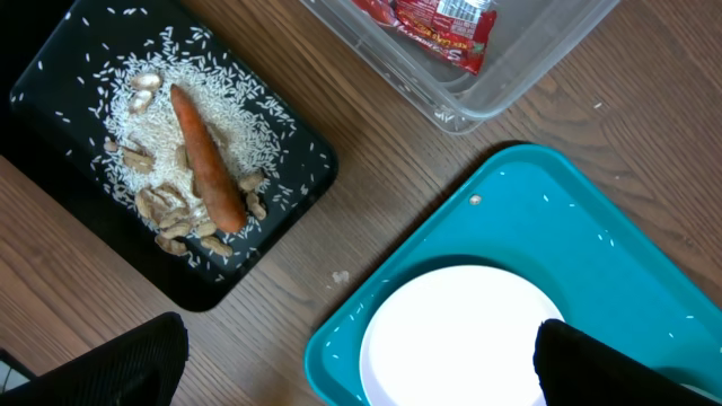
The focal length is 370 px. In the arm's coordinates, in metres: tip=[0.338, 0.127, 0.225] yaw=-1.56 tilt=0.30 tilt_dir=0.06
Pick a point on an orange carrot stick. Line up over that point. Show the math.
Orange carrot stick: pixel (217, 186)
Spot straight below the gripper: (365, 202)
Gap right in the picture ≈ -0.122 m
Gap up in the picture ≈ 0.014 m
Picture right, in the arm's axes = (cos(yaw), sin(yaw)) = (cos(-1.56), sin(-1.56)) = (0.011, -1.000)
Picture up, in the arm's axes = (-sin(yaw), cos(yaw)) = (1.000, 0.011)
Move = gap right × picture right + gap up × picture up = -0.122 × (0.011, -1.000) + 0.014 × (1.000, 0.011) = (0.013, 0.122) m
Target = tip + move = (0.338, 0.127) + (0.013, 0.122) = (0.351, 0.249) m
Length of the move = √(0.013² + 0.122²) = 0.123 m
Already lined up (within 0.02 m)? 0.123 ≥ 0.02, so no
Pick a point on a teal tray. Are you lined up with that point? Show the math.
Teal tray: pixel (545, 230)
Spot straight below the gripper: (365, 202)
Gap right in the picture ≈ 0.157 m
Gap up in the picture ≈ -0.022 m
Picture right, in the arm's axes = (cos(yaw), sin(yaw)) = (cos(-1.56), sin(-1.56)) = (0.011, -1.000)
Picture up, in the arm's axes = (-sin(yaw), cos(yaw)) = (1.000, 0.011)
Move = gap right × picture right + gap up × picture up = 0.157 × (0.011, -1.000) + (-0.022) × (1.000, 0.011) = (-0.020, -0.157) m
Target = tip + move = (0.338, 0.127) + (-0.020, -0.157) = (0.318, -0.030) m
Length of the move = √((-0.020)² + (-0.157)²) = 0.158 m
Lined up (within 0.02 m)? 0.158 ≥ 0.02, so no
